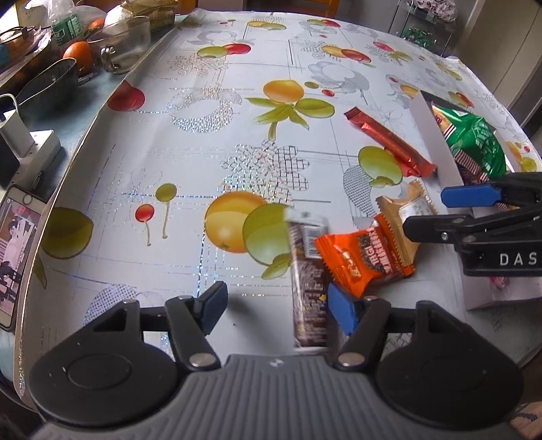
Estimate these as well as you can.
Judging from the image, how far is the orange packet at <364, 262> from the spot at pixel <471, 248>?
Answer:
3.4 inches
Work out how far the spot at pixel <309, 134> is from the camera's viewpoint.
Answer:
10.1 inches
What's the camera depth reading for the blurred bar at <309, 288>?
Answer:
6.4 inches
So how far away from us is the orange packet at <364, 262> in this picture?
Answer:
6.8 inches
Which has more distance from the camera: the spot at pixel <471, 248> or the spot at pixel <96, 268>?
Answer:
The spot at pixel <96, 268>
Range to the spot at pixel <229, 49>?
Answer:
13.7 inches
